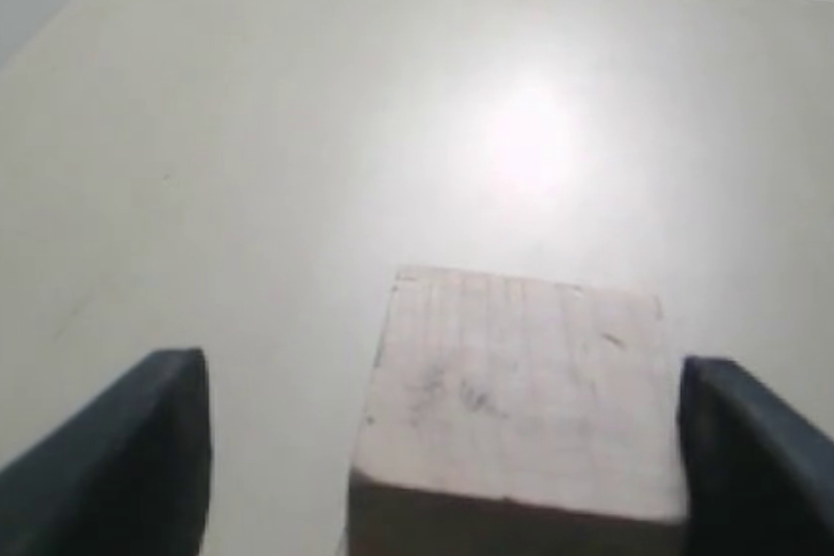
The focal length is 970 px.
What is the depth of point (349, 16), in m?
0.738
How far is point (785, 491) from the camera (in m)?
0.088
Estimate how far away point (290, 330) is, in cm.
44.9
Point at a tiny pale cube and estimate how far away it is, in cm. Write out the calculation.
Pixel: (513, 438)
Endpoints: (350, 473), (683, 486)
Size in the image = sqrt((683 - 350)^2 + (486 - 473)^2) = 333 px
Actual size ≈ 3.7 cm
Depth = focal length * actual size / size in the image = 970 * 3.7 / 333 = 10.8 cm
